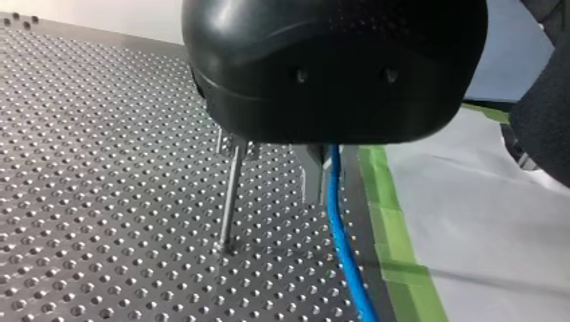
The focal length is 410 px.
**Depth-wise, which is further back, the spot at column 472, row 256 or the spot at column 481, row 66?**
Of the spot at column 472, row 256 and the spot at column 481, row 66, the more remote from the camera is the spot at column 481, row 66.

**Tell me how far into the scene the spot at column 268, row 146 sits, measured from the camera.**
The distance from the camera to the spot at column 268, row 146 is 52.6 cm.

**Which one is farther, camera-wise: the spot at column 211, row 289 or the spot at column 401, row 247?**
In terms of distance to the camera, between the spot at column 211, row 289 and the spot at column 401, row 247 the larger belongs to the spot at column 401, row 247.

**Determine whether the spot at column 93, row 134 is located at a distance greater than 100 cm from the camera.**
nope

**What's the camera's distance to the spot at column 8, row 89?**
Judging by eye, the spot at column 8, row 89 is 50.6 cm from the camera.

